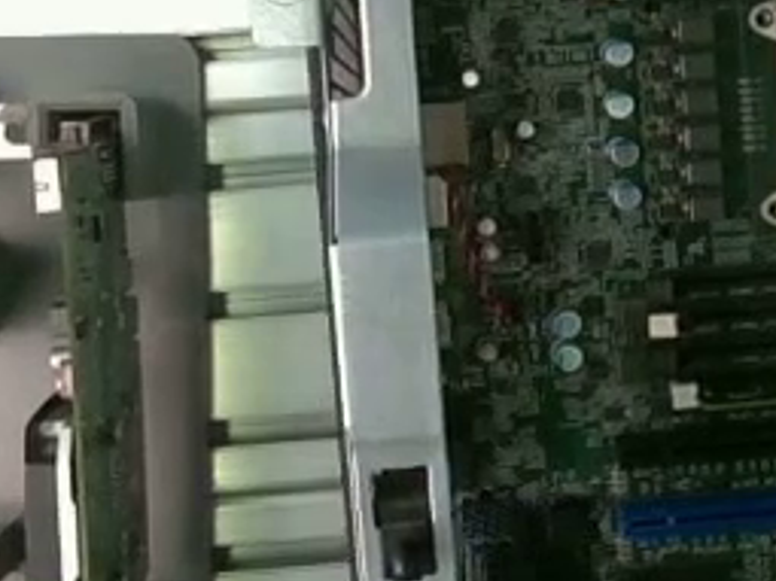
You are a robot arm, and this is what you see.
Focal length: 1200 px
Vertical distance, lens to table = 36.8 cm
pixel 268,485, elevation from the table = 0.0 cm
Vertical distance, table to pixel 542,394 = 1.7 cm
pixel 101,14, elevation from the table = 0.0 cm
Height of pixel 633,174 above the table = 1.7 cm
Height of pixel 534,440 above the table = 1.7 cm
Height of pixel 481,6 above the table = 1.7 cm
